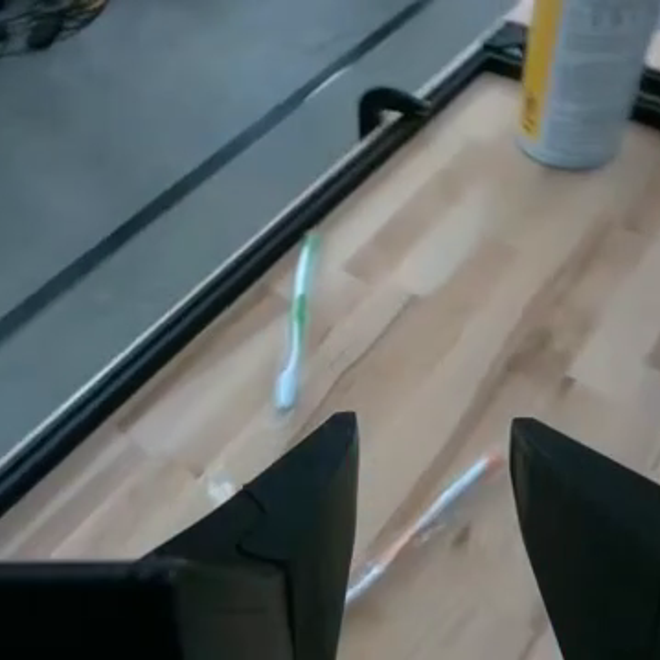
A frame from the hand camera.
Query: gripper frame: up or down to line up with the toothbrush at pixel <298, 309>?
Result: down
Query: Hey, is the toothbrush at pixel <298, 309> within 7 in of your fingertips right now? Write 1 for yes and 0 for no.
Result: 0
